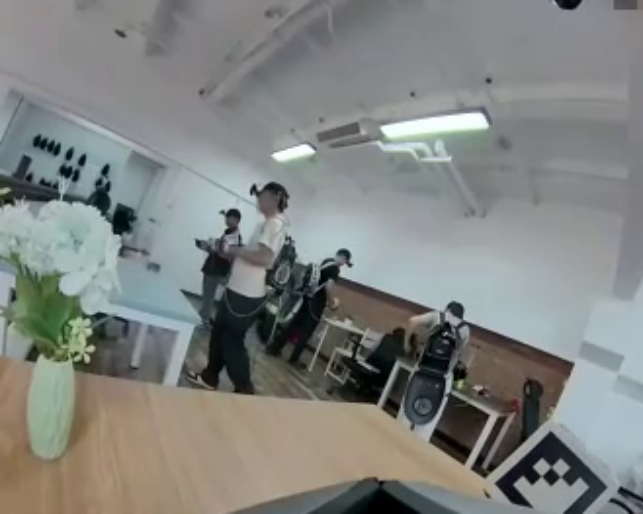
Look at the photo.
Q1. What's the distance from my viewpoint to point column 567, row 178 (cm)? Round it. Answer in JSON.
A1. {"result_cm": 250}

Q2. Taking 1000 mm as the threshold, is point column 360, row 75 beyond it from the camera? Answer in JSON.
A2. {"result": true}

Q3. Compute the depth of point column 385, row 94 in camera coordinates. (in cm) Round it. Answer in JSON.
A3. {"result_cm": 335}

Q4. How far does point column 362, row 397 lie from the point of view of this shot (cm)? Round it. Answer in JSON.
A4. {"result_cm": 326}

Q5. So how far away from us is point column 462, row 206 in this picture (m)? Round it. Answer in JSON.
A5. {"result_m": 3.72}

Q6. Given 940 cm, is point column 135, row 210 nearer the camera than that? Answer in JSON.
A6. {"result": true}

